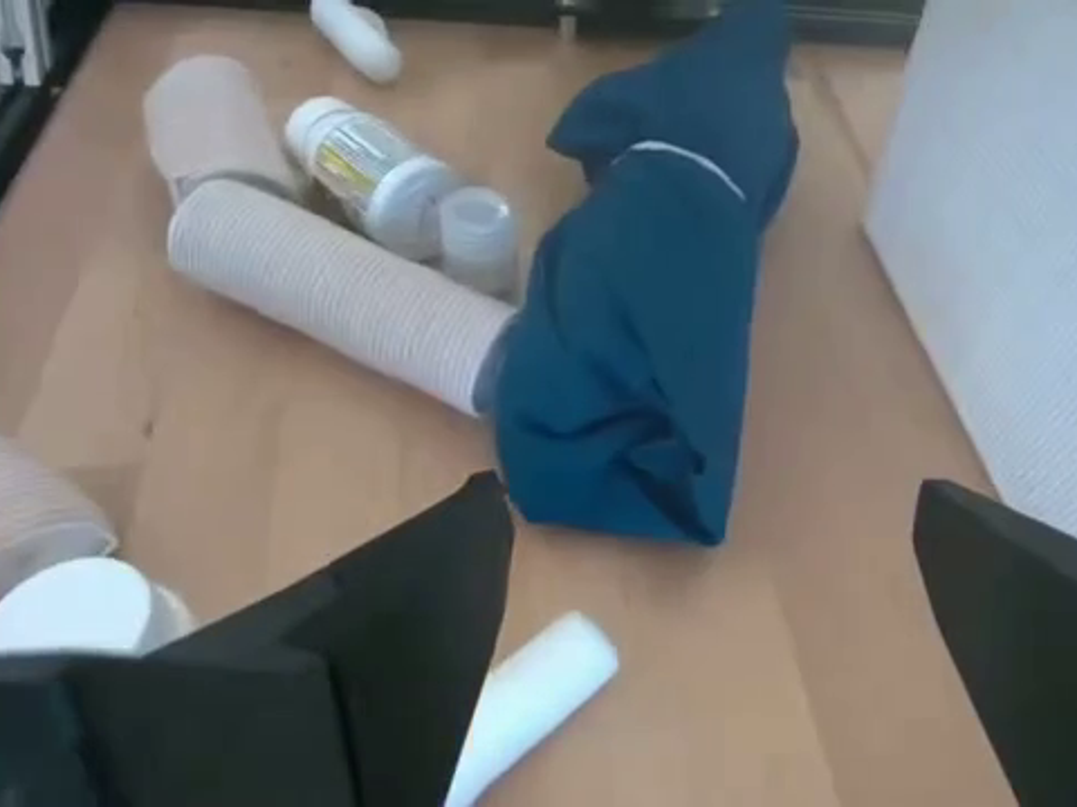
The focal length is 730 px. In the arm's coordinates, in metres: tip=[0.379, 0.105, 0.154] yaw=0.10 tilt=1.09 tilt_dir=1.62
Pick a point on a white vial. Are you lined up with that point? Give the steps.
White vial: pixel (532, 693)
Where the gripper would land if it went straight down: (628, 797)
Error right in the picture ≈ -0.033 m
Error up in the picture ≈ 0.024 m
Picture right, in the arm's axes = (cos(yaw), sin(yaw)) = (cos(0.10), sin(0.10)) = (0.995, 0.100)
Picture up, in the arm's axes = (-sin(yaw), cos(yaw)) = (-0.100, 0.995)
Move = error right * picture right + error up * picture up = -0.033 * (0.995, 0.100) + 0.024 * (-0.100, 0.995) = (-0.035, 0.021) m
Target = tip + move = (0.379, 0.105) + (-0.035, 0.021) = (0.344, 0.126) m
Distance to move = sqrt((-0.035)^2 + 0.021^2) = 0.041 m
Lined up (within 0.02 m)? 0.041 >= 0.02, so no
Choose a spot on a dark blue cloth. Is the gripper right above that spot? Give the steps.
Dark blue cloth: pixel (654, 337)
Where the gripper would land if it went straight down: (628, 797)
Error right in the picture ≈ -0.001 m
Error up in the picture ≈ 0.130 m
Picture right, in the arm's axes = (cos(yaw), sin(yaw)) = (cos(0.10), sin(0.10)) = (0.995, 0.100)
Picture up, in the arm's axes = (-sin(yaw), cos(yaw)) = (-0.100, 0.995)
Move = error right * picture right + error up * picture up = -0.001 * (0.995, 0.100) + 0.130 * (-0.100, 0.995) = (-0.014, 0.129) m
Target = tip + move = (0.379, 0.105) + (-0.014, 0.129) = (0.365, 0.234) m
Distance to move = sqrt((-0.014)^2 + 0.129^2) = 0.130 m
Lined up (within 0.02 m)? 0.130 >= 0.02, so no
